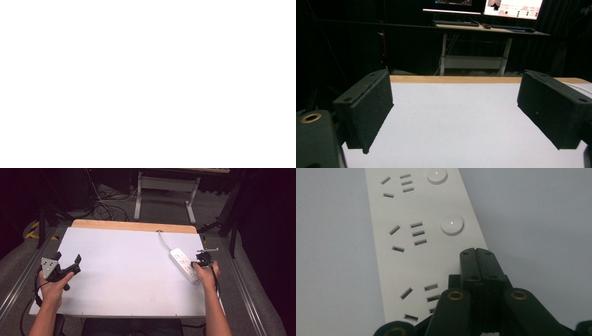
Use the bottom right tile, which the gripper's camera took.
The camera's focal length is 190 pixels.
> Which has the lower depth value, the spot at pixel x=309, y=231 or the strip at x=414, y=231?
The strip at x=414, y=231 is nearer the lens.
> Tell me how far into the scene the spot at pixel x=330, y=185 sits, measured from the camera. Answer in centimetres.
Looks like 18.3 centimetres.
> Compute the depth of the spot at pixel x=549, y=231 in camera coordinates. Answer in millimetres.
About 148 millimetres from the camera.
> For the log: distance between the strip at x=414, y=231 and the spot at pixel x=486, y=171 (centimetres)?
roughly 9.9 centimetres
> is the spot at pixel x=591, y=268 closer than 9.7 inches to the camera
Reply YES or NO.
YES
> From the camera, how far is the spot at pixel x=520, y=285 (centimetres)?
Roughly 13.5 centimetres from the viewpoint.
